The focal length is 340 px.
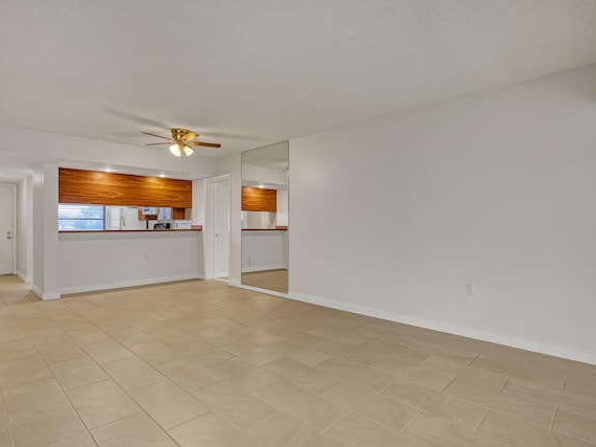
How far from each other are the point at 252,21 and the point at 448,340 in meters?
3.42

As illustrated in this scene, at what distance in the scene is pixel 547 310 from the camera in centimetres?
321

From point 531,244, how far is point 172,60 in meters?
3.67

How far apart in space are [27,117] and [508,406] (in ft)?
19.1

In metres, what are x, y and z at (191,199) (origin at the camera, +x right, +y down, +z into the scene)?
(-2.42, -0.55, 7.62)

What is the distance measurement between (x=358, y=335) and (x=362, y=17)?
294 centimetres

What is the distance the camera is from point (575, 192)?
310 cm

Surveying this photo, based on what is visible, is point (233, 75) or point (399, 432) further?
point (233, 75)

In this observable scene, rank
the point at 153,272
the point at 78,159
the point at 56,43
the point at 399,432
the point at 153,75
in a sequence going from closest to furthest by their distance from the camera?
the point at 399,432, the point at 56,43, the point at 153,75, the point at 78,159, the point at 153,272

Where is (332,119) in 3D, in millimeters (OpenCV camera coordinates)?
(453, -1367, 4485)

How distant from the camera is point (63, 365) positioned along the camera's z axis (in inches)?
111

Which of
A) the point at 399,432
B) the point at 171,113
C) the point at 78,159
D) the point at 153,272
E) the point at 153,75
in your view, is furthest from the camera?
the point at 153,272

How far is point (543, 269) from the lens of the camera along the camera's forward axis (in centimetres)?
324

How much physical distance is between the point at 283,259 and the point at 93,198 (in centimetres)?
367

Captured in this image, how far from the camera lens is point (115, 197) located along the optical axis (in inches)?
253

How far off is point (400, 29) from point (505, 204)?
2.06 metres

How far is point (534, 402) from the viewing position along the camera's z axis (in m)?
2.34

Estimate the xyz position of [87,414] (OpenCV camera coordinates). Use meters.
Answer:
(-1.33, 1.20, 2.11)

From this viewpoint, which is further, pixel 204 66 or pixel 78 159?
pixel 78 159

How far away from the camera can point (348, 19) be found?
7.54 ft

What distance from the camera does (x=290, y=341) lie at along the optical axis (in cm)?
346

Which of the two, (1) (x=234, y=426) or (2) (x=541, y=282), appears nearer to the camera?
(1) (x=234, y=426)

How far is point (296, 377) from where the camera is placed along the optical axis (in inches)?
105
